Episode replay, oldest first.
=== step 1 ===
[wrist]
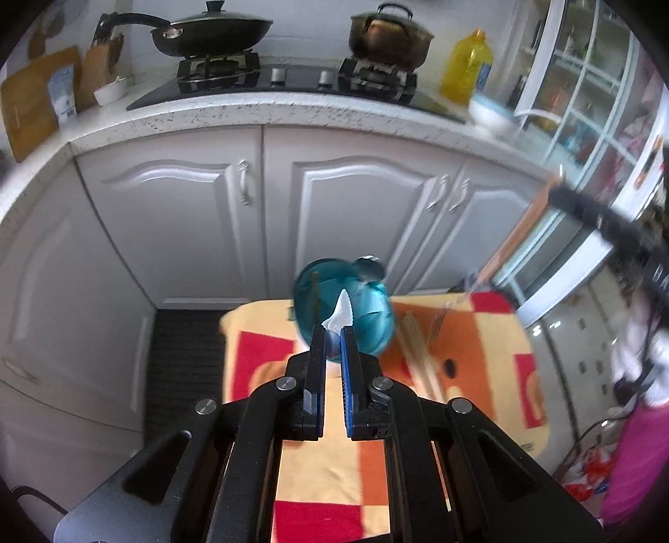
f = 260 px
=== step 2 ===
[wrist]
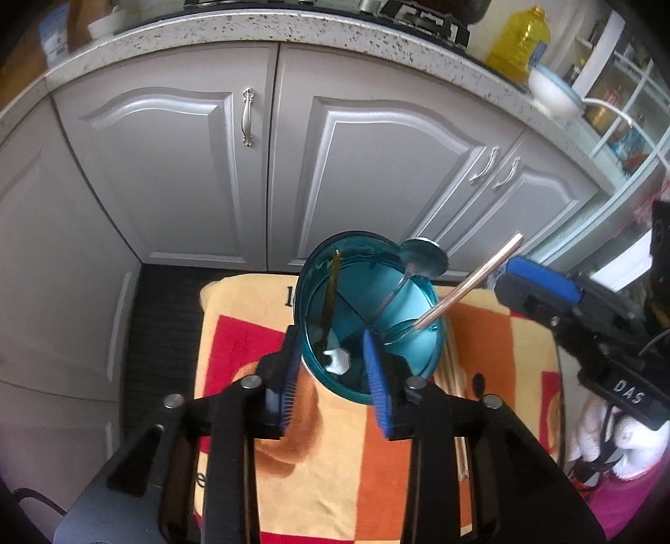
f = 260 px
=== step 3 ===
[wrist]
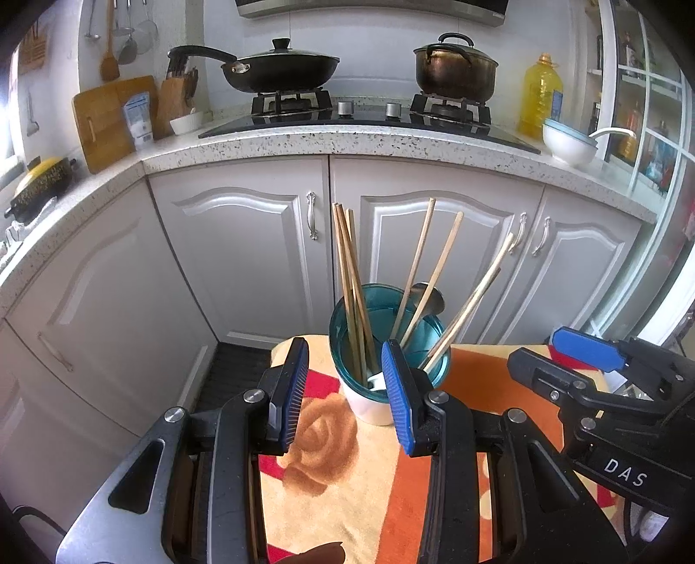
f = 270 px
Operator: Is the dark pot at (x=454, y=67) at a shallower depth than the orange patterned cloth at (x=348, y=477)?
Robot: no
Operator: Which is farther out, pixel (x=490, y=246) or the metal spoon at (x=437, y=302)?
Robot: pixel (x=490, y=246)
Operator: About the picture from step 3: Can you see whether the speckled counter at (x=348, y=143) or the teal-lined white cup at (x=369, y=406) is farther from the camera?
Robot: speckled counter
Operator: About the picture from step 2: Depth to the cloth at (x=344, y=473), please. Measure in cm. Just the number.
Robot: 21.9
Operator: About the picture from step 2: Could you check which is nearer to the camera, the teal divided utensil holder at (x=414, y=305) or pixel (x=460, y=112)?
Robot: teal divided utensil holder at (x=414, y=305)
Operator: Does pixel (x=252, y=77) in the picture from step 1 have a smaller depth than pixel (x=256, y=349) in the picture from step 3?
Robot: yes
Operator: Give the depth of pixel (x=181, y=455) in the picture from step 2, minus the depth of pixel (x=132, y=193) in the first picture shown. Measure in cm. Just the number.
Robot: -37.8
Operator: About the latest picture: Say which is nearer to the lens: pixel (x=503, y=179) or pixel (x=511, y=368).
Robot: pixel (x=511, y=368)
